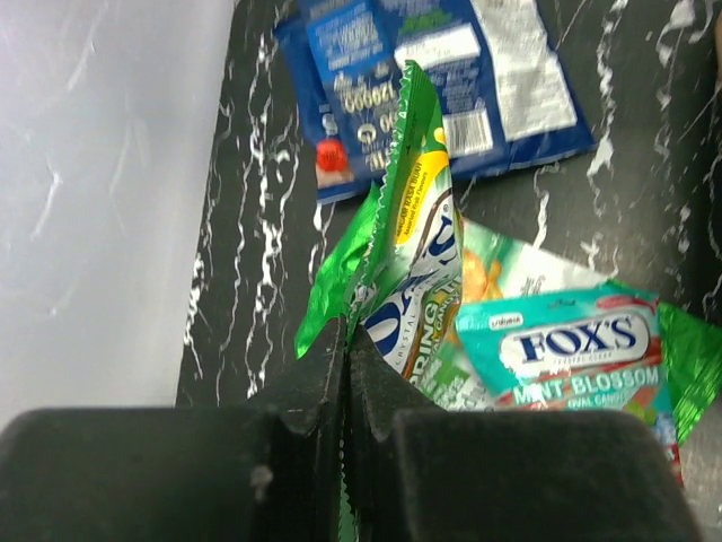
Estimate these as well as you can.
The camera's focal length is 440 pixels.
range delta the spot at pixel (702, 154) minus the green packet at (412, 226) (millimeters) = 168
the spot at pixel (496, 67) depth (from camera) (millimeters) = 320
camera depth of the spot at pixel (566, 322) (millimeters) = 295
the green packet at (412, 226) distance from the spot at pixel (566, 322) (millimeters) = 211
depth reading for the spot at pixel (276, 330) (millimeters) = 436
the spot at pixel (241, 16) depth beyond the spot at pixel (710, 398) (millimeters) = 198
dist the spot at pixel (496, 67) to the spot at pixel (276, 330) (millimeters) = 297
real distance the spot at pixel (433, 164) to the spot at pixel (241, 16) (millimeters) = 455
